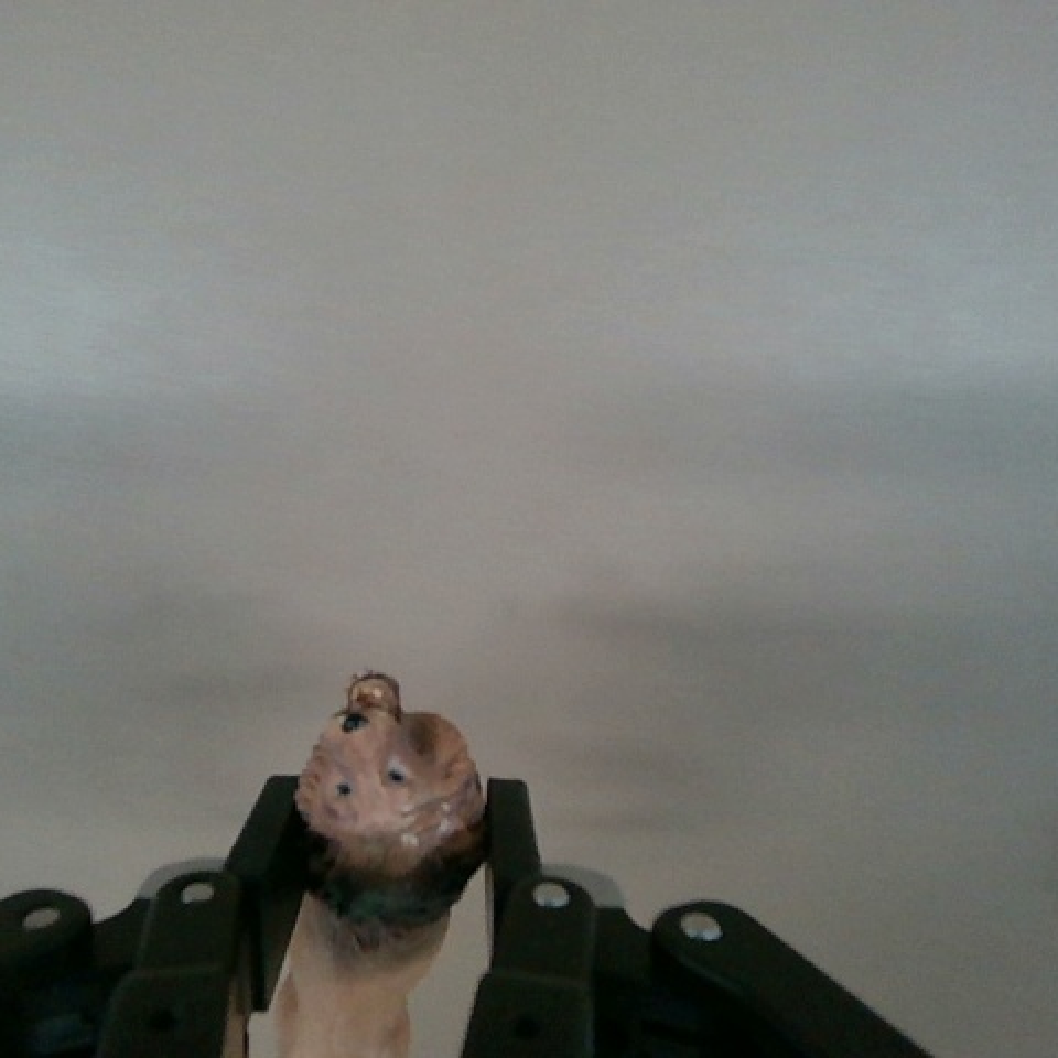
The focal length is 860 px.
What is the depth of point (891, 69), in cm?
26.3
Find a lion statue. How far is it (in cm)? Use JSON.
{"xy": [391, 801], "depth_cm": 13.5}
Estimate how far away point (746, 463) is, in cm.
28.8
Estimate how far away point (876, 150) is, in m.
0.268
